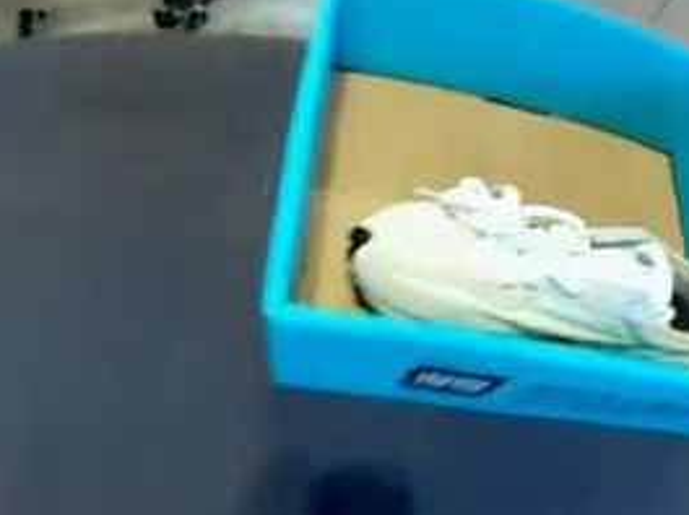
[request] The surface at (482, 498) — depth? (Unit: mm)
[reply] 347 mm
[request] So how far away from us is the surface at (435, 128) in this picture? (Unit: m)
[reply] 0.473 m
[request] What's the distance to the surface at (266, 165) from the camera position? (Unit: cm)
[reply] 44.5 cm
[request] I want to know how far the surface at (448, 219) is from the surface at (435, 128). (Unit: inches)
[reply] 5.8 in
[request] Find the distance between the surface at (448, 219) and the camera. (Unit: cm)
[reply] 35.8 cm
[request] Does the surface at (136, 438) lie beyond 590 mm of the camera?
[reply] No
